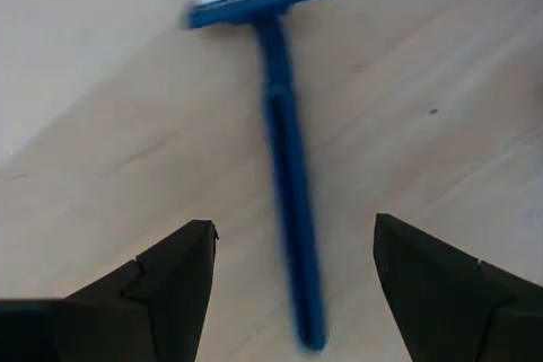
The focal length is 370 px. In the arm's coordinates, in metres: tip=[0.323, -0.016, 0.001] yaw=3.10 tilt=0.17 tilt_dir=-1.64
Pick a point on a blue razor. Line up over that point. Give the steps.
Blue razor: pixel (283, 159)
Going straight down, the gripper lands at: (291, 218)
Offset right in the picture ≈ -0.003 m
Offset up in the picture ≈ 0.019 m
Picture right, in the arm's axes = (cos(yaw), sin(yaw)) = (cos(3.10), sin(3.10)) = (-0.999, 0.042)
Picture up, in the arm's axes = (-sin(yaw), cos(yaw)) = (-0.042, -0.999)
Move = offset right × picture right + offset up × picture up = -0.003 × (-0.999, 0.042) + 0.019 × (-0.042, -0.999) = (0.002, -0.019) m
New position = tip + move = (0.323, -0.016) + (0.002, -0.019) = (0.325, -0.035) m
Distance to move = √(0.002² + (-0.019)²) = 0.019 m
Lined up to begin with (within 0.02 m)? 0.019 < 0.02, so yes
